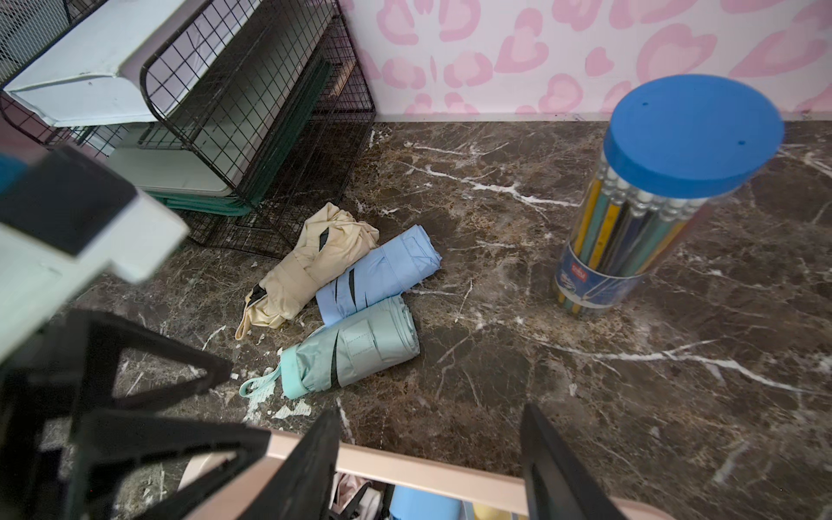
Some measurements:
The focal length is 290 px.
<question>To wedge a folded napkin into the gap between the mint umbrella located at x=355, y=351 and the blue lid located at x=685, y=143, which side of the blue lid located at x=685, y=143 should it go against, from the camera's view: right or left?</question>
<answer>Left</answer>
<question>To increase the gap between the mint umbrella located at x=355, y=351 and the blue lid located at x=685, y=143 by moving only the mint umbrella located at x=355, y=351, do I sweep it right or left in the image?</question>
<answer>Left</answer>
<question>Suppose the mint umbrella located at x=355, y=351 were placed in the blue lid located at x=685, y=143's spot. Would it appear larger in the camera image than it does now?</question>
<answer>Yes</answer>
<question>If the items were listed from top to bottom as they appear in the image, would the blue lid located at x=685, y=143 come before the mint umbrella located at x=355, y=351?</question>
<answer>Yes</answer>
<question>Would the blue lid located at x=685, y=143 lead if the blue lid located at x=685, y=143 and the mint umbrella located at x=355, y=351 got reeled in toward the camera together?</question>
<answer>Yes</answer>
